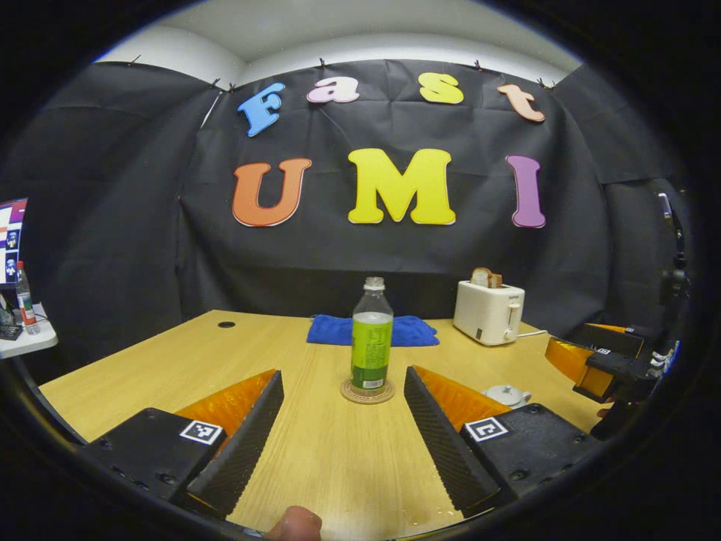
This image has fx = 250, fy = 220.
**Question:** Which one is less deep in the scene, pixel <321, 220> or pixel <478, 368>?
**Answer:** pixel <478, 368>

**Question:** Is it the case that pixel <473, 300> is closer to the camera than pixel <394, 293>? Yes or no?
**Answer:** Yes.

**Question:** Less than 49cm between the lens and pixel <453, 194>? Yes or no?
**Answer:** No.

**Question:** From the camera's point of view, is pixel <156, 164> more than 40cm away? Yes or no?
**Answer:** Yes.

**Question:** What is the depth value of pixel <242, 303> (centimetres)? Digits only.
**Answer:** 72.4

